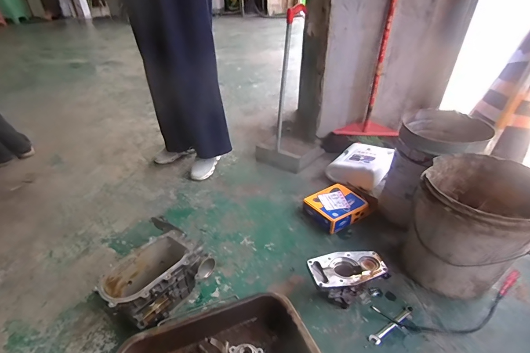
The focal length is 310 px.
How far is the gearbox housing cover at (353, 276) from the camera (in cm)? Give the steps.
Opposite edges: (321, 291), (375, 251)
Real size parallel to the image plane: about 19.4 cm
Apparent size = sqrt((375 - 321)^2 + (291 - 251)^2) = 67 px
Depth = focal length * real size / apparent size = 310 * 19.4 / 67 = 89.8 cm
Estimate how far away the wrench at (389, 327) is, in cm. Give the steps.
Opposite edges: (370, 342), (412, 309)
Real size parallel to the image plane: about 14.6 cm
Apparent size = sqrt((412 - 370)^2 + (342 - 309)^2) = 53 px
Depth = focal length * real size / apparent size = 310 * 14.6 / 53 = 85.4 cm
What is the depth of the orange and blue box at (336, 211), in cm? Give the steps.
Opposite edges: (312, 219), (358, 195)
Real size parallel to the image plane: about 19.9 cm
Apparent size = sqrt((358 - 312)^2 + (219 - 195)^2) = 52 px
Depth = focal length * real size / apparent size = 310 * 19.9 / 52 = 118.6 cm
